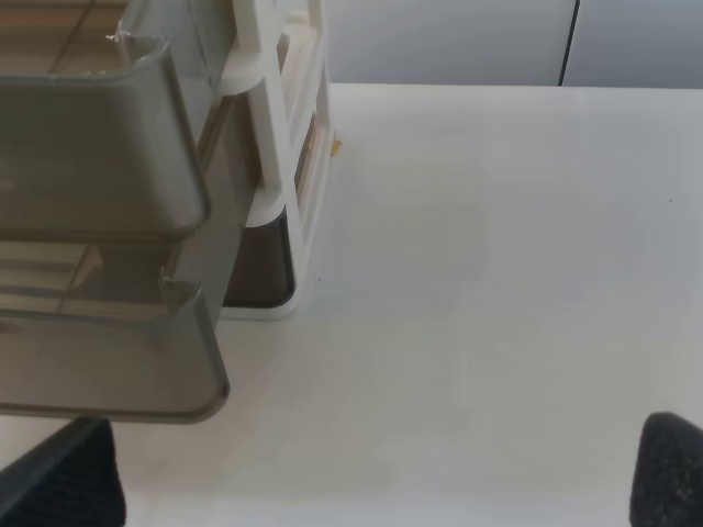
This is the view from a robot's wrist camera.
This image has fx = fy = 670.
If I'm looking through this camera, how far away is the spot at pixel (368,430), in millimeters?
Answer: 395
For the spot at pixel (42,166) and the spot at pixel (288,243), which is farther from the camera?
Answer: spot at pixel (288,243)
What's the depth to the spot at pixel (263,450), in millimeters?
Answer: 388
